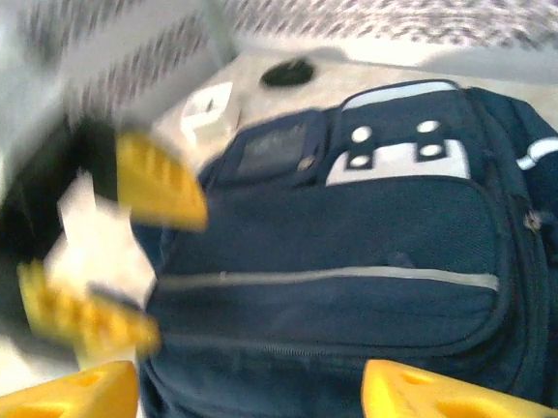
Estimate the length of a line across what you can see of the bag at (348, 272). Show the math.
Actual size ≈ 27.6 cm
Opposite edges: (157, 272), (547, 272)
Apparent size = 547 - 157 = 390 px
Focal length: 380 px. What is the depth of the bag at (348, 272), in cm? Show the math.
Distance from the camera = focal length * actual size / apparent size = 380 * 27.6 / 390 = 26.9 cm
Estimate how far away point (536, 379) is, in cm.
20.2
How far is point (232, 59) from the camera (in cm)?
84.3
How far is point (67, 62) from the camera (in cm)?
64.7
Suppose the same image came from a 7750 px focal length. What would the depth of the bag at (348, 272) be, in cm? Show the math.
Distance from the camera = focal length * actual size / apparent size = 7750 * 27.6 / 390 = 548.5 cm
